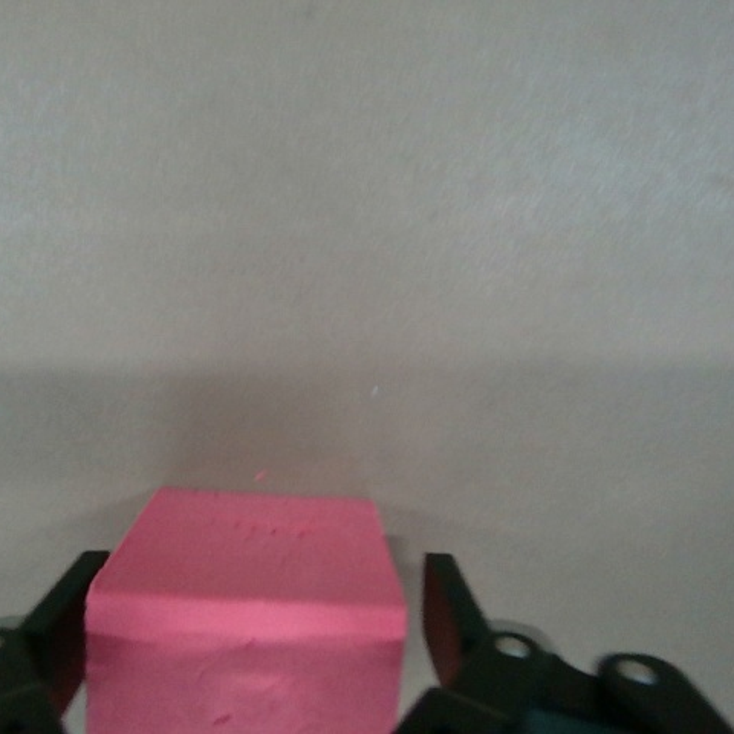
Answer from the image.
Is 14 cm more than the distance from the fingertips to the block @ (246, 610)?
yes

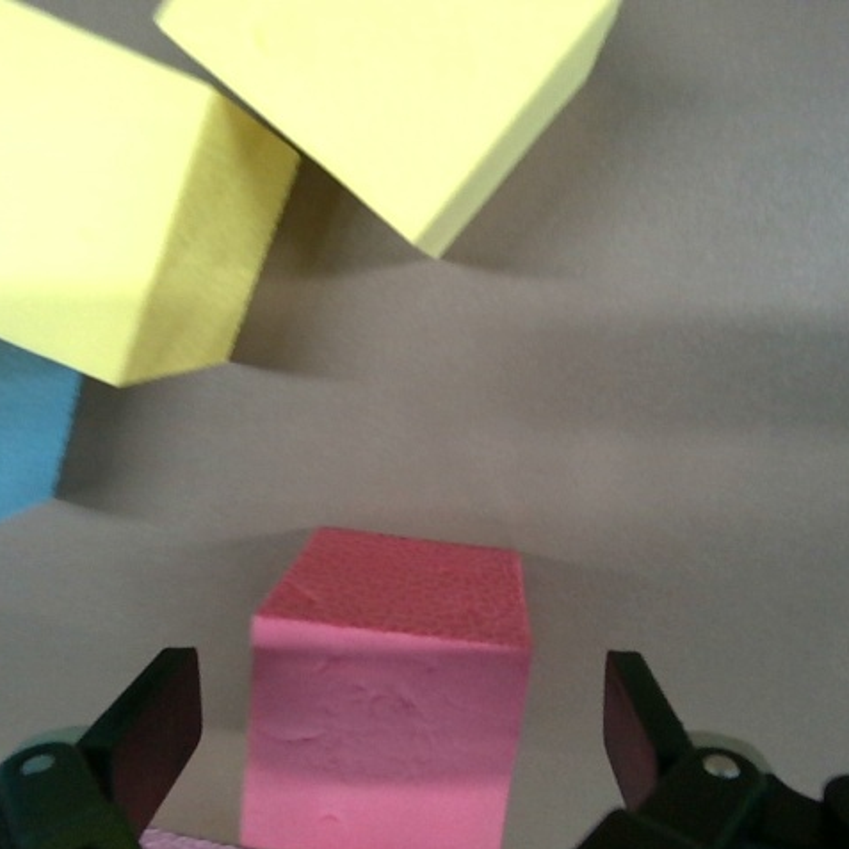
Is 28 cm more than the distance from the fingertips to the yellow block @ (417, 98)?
yes

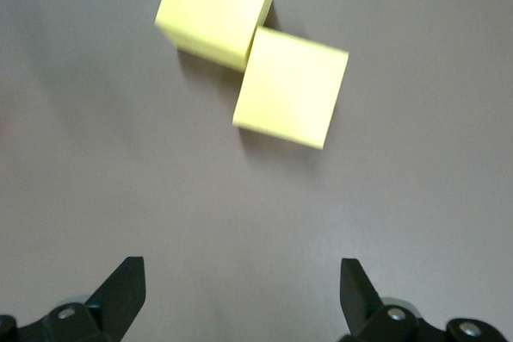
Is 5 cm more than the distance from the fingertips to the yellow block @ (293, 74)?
no

